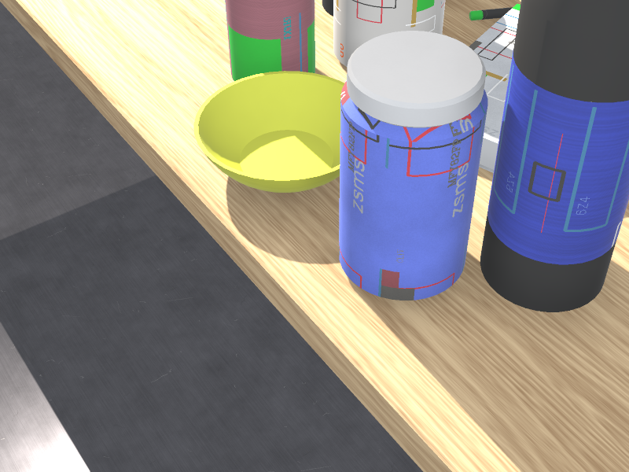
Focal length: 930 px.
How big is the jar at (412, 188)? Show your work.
Physical span ≈ 15.5 cm
Edge pixels: (411, 300), (414, 31)
Span in the image = √((414 − 411)² + (300 − 31)²) = 269 px
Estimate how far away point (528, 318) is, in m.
0.546
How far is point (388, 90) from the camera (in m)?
0.467
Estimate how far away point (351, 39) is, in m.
0.708
